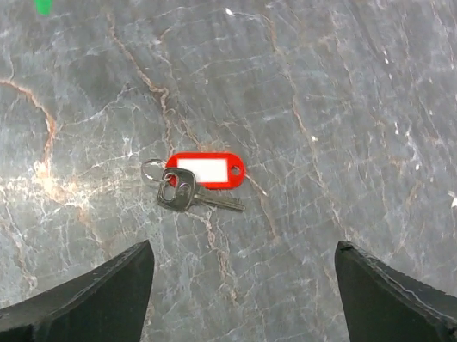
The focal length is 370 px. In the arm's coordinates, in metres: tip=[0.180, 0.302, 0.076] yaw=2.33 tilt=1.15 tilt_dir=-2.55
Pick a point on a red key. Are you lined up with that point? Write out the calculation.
Red key: at (218, 167)
Where the gripper would land, going straight down: (200, 263)
Error right in the image ≈ 0.008 m
Error up in the image ≈ 0.057 m
Image right, in the arm's axes = (cos(yaw), sin(yaw)) = (cos(2.33), sin(2.33)) = (-0.688, 0.725)
Image up, in the arm's axes = (-sin(yaw), cos(yaw)) = (-0.725, -0.688)
Move = error right * image right + error up * image up = 0.008 * (-0.688, 0.725) + 0.057 * (-0.725, -0.688) = (-0.047, -0.033) m
New position = tip + move = (0.180, 0.302) + (-0.047, -0.033) = (0.133, 0.269) m
Distance to move = sqrt((-0.047)^2 + (-0.033)^2) = 0.057 m
Lined up (within 0.02 m)? 0.057 >= 0.02, so no
